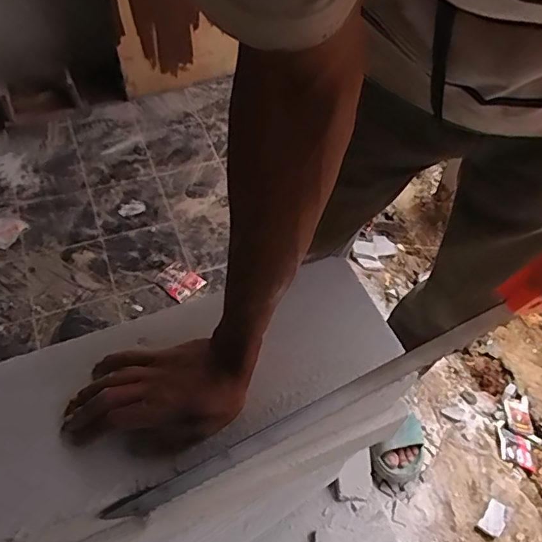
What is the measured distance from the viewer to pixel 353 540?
37.12 inches

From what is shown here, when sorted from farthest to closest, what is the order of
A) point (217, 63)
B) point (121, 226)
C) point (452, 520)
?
point (217, 63), point (121, 226), point (452, 520)

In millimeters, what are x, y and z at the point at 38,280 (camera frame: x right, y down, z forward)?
(-590, 27, 1300)

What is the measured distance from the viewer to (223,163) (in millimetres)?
1592

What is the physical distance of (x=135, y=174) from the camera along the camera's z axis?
1.559 metres

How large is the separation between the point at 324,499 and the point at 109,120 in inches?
53.01

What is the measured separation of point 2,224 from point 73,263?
25.1 centimetres

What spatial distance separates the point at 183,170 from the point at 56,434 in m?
1.189

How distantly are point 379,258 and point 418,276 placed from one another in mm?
127

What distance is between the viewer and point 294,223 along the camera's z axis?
39.7 centimetres

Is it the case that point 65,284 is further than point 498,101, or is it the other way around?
point 65,284

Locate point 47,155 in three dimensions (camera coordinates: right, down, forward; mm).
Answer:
(-684, -349, 1608)

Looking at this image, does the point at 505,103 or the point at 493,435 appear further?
the point at 493,435

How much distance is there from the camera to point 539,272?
335 millimetres

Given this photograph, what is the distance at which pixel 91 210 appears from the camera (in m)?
1.442

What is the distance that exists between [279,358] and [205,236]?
902mm

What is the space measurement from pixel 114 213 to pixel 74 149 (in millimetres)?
338

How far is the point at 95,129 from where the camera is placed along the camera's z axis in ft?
5.536

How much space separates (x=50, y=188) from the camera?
1.509 meters

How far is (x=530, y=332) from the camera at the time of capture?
1.411m

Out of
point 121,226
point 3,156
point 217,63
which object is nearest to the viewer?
point 121,226

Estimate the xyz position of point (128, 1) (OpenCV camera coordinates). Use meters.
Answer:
(-0.409, -0.769, 1.542)

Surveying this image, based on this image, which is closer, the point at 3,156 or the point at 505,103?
the point at 505,103
